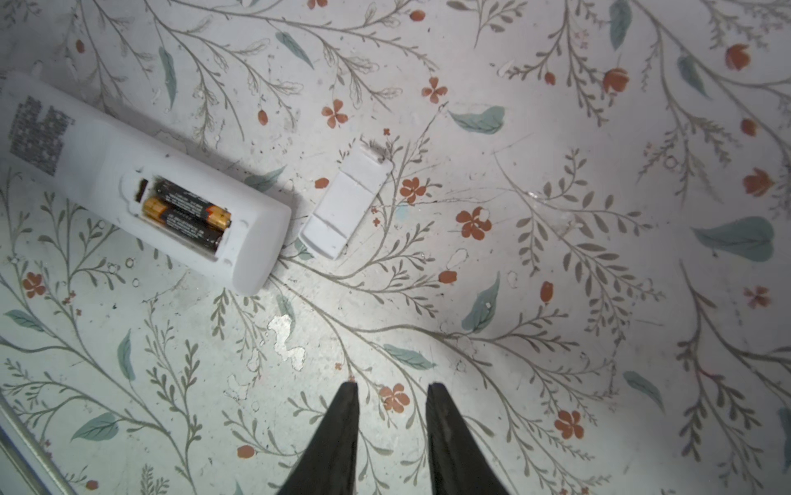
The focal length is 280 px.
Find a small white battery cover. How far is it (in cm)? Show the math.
Pixel: (336, 217)
Edge pixels: (315, 251), (375, 152)
Apparent size = sqrt((375 - 315)**2 + (251 - 152)**2) = 116 px
True size ~ 6.0 cm
Depth = focal length * true size / apparent size = 280 * 6.0 / 116 = 14.5 cm
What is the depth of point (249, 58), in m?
0.16
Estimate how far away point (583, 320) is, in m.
0.14
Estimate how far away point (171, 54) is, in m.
0.16
